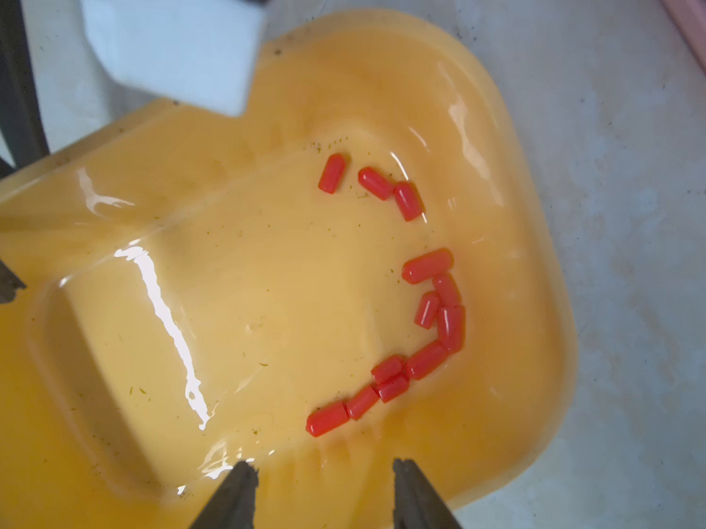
Q1. Estimate the camera's range to pixel (86,67). [mm]
A1. That's 154 millimeters.

Q2. How much distance separates the camera from pixel (299,176)? [mm]
A2. Maybe 167 millimeters.

Q3. Give me the range from the camera to pixel (386,272). [mm]
A3. Looks like 175 millimeters.

Q4. Which one's further back, pixel (679,193) or pixel (101,103)?
A4. Pixel (679,193) is further.

Q5. Pixel (287,150) and pixel (101,103): distance? [mm]
A5. roughly 97 millimeters

Q6. Compute the depth of pixel (697,394) in camera coordinates. [mm]
A6. Roughly 204 millimeters from the viewpoint.

Q7. How far is pixel (287,150) from where the picture was taken? [mm]
A7. Close to 162 millimeters.

Q8. What's the 3D distance pixel (679,193) to pixel (299,176)? [mm]
A8. Looks like 207 millimeters.

